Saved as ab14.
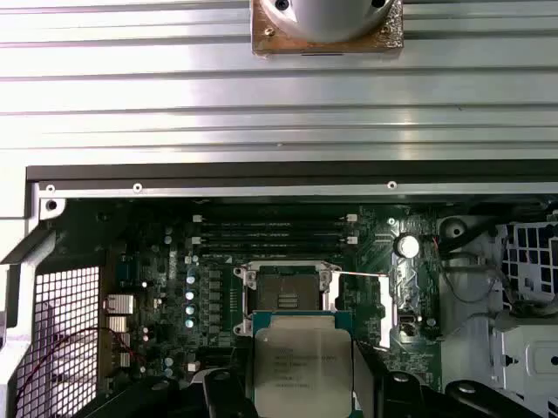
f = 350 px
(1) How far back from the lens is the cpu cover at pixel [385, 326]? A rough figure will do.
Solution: 13 in
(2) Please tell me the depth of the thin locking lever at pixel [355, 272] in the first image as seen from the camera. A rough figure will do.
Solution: 13 in
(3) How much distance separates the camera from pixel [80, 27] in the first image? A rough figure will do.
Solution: 15 in
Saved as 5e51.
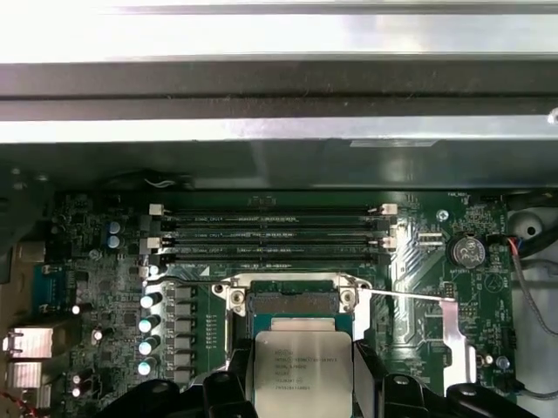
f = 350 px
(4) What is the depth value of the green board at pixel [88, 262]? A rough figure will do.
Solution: 9 in
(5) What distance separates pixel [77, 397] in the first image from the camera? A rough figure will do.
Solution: 11 in
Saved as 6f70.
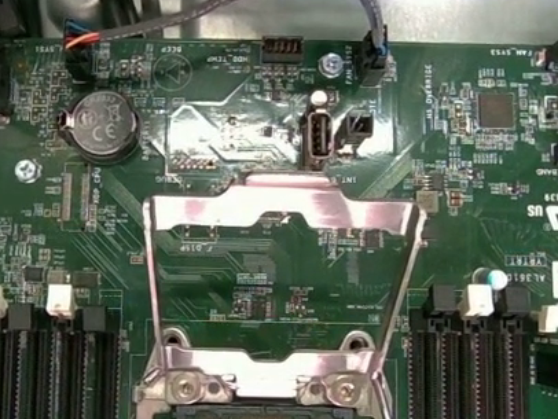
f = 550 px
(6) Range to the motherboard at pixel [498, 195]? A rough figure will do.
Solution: 7 in
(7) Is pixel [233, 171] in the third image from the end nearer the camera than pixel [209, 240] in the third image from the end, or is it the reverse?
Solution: pixel [233, 171] in the third image from the end
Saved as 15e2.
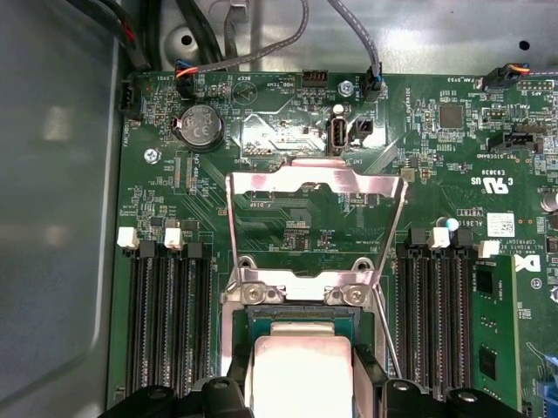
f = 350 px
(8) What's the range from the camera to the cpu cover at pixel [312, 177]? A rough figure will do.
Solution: 5 in
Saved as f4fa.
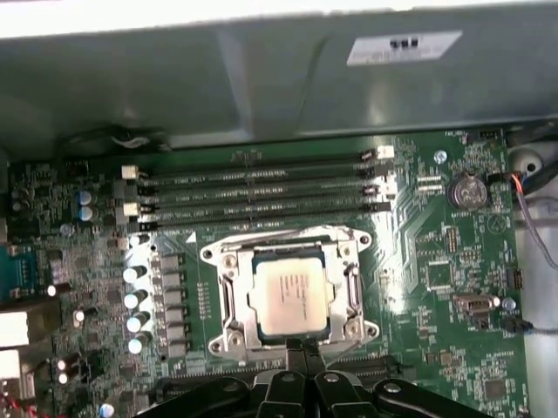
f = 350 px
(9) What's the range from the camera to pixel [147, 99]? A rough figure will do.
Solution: 5 in
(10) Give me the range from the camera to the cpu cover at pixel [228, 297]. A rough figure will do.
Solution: 8 in
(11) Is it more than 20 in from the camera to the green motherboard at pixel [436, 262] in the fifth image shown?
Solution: no
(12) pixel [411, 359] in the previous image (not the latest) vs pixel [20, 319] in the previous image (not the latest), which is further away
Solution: pixel [411, 359] in the previous image (not the latest)
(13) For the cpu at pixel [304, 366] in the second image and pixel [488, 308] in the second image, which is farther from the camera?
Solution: pixel [488, 308] in the second image
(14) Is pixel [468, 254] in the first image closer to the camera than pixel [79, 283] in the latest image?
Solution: no
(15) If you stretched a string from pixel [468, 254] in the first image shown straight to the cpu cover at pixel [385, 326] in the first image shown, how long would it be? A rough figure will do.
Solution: 4 in
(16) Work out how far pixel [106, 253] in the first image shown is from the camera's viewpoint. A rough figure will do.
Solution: 12 in
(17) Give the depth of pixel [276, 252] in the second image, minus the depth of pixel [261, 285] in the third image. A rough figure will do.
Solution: 2 in
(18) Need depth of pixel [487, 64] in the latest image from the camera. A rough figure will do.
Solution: 5 in
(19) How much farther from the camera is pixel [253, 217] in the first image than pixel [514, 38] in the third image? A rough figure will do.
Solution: 5 in
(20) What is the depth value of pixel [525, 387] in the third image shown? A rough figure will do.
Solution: 6 in
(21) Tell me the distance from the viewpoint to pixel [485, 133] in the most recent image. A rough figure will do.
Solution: 8 in
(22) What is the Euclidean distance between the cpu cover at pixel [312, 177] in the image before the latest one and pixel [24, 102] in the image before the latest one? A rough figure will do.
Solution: 4 in
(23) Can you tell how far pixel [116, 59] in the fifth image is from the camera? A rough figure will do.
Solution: 4 in
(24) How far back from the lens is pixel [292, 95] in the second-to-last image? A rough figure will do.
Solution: 7 in
